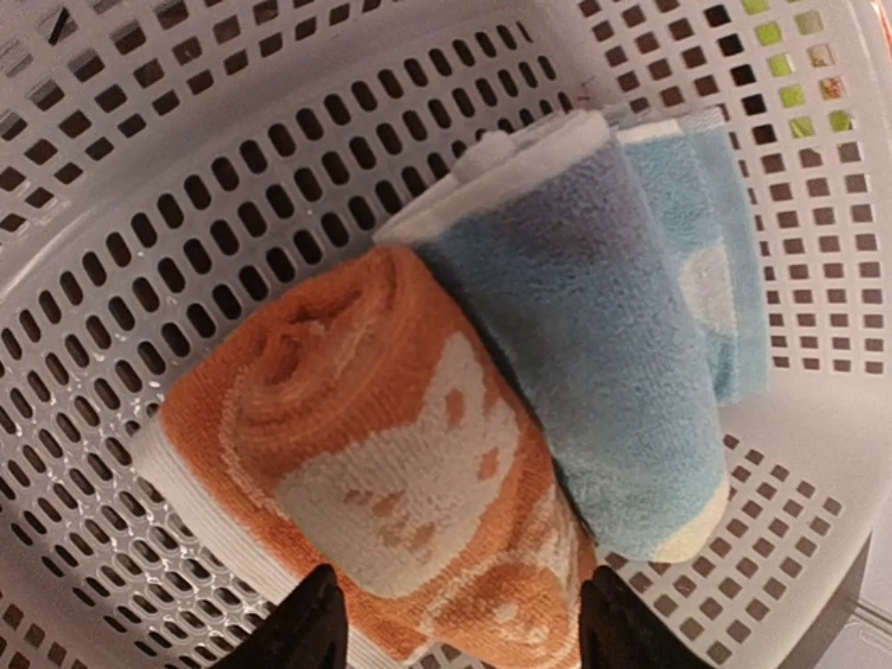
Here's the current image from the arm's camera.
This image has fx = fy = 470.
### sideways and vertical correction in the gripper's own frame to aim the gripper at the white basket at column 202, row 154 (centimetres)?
Left by 7.5 cm and up by 9.1 cm

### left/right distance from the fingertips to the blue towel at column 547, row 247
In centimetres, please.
Right by 1.8 cm

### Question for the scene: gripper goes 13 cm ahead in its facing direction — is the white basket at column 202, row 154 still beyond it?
No

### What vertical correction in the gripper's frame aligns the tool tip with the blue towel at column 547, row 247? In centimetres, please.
Up by 6.5 cm

